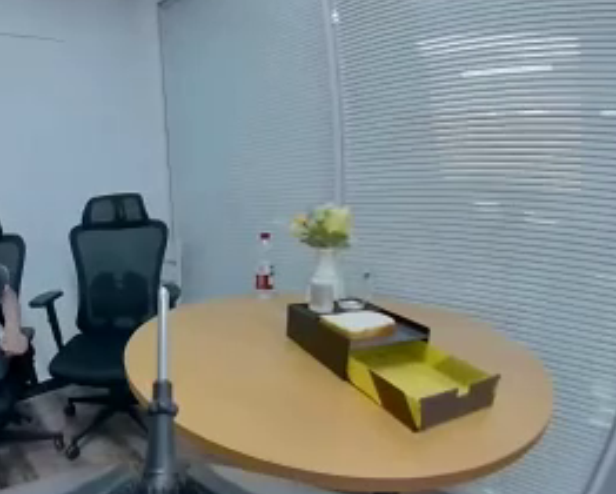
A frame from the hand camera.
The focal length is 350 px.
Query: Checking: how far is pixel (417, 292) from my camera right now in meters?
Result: 1.4
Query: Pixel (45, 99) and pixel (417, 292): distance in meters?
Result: 2.1
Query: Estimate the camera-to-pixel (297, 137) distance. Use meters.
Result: 1.6
